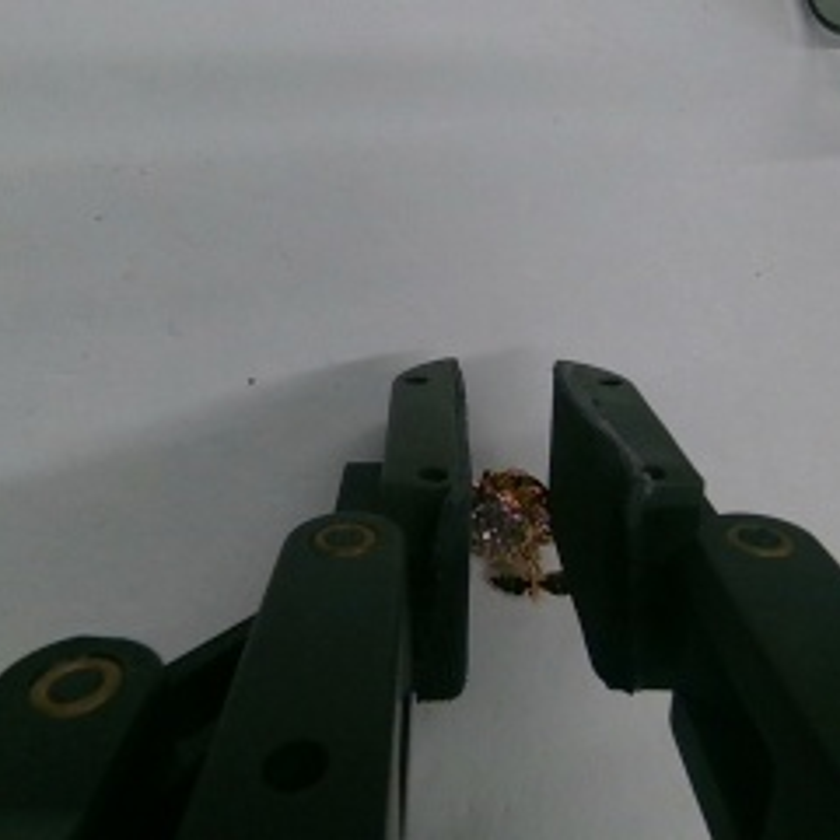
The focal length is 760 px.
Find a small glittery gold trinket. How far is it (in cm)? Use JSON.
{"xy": [512, 530], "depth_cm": 9.9}
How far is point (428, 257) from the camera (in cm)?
11.9
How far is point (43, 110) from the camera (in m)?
0.103
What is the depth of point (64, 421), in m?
0.097
